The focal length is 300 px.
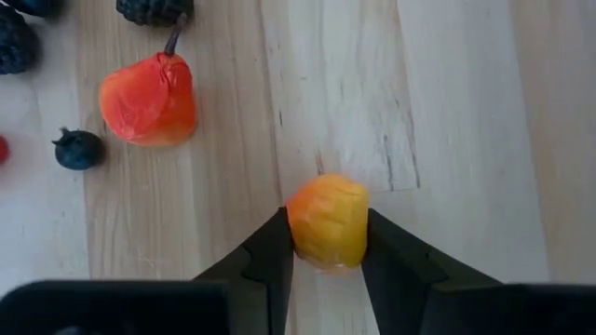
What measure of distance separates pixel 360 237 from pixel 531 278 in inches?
2.89

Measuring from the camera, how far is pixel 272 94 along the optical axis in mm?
118

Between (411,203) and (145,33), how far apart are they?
0.406ft

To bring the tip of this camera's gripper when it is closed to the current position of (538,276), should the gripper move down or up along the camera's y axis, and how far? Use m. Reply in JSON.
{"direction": "down", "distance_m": 0.021}

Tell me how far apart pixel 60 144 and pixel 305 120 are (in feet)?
0.291

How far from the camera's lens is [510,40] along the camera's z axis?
116mm

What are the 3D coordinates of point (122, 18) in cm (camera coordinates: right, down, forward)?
(-7.1, -6.1, 12.1)

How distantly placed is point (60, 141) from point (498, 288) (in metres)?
0.133

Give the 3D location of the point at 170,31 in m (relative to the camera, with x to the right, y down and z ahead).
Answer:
(-0.051, -0.055, 0.120)

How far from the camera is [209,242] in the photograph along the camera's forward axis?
11.5 centimetres

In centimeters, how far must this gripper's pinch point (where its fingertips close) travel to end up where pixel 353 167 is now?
2.2

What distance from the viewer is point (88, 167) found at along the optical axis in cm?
11.2

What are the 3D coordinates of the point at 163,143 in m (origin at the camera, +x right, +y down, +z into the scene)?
(-0.047, -0.009, 0.106)

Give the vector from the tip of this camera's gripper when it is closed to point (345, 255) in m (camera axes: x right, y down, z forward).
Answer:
(0.003, 0.007, -0.021)

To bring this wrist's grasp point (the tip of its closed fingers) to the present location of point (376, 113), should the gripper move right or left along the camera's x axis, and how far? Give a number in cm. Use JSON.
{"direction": "right", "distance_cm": 1.9}

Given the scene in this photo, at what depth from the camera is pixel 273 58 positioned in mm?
119

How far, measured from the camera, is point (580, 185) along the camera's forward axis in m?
0.112

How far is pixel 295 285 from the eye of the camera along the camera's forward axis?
0.113 metres

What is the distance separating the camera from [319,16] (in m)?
0.119

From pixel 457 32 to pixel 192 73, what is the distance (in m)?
0.105

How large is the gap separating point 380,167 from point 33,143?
0.137m

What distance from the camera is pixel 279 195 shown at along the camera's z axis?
0.379ft
